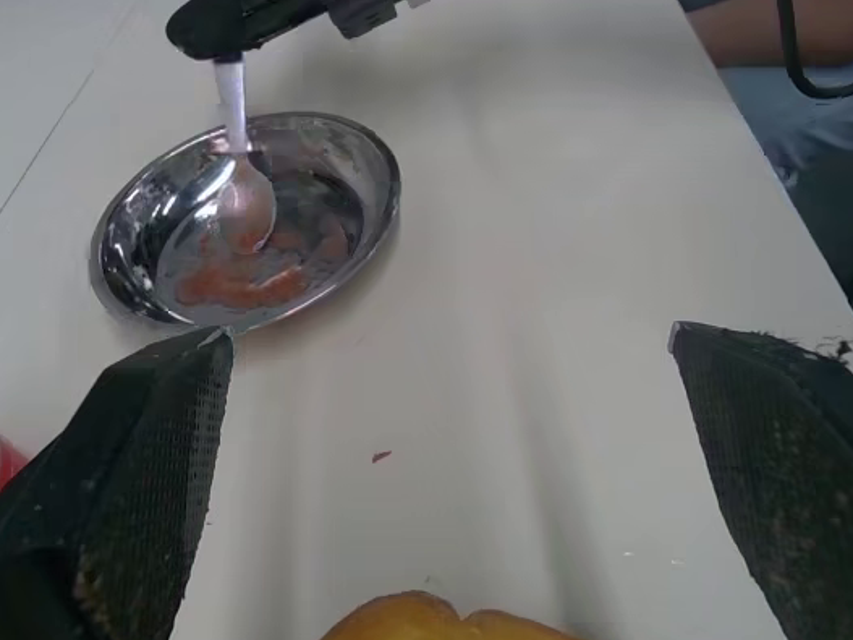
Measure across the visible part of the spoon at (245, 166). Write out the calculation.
Physical size ≈ 8.8 cm
Opposite edges: (242, 60), (248, 253)
Size in the image = sqrt((248 - 242)^2 + (253 - 60)^2) = 193 px
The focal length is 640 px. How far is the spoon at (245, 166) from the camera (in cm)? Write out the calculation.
Depth = focal length * physical size / size in the image = 640 * 8.8 / 193 = 29.2 cm
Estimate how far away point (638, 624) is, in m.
0.165
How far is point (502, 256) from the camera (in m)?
0.261
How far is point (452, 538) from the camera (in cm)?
19.0
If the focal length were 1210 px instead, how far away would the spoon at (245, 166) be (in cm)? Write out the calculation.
Depth = focal length * physical size / size in the image = 1210 * 8.8 / 193 = 55.2 cm
